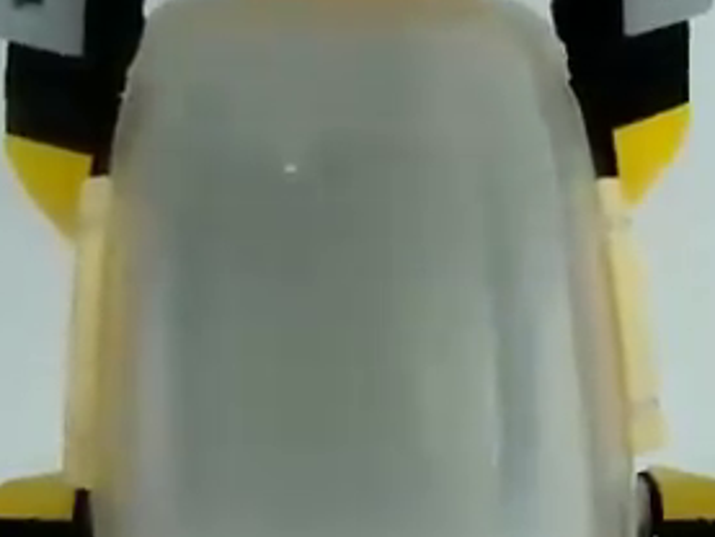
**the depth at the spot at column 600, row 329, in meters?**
approx. 0.163 meters

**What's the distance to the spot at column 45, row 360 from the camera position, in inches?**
approx. 6.3 inches

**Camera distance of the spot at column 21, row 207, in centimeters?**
approx. 17.2 centimeters

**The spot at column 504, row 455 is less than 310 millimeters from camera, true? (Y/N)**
Y

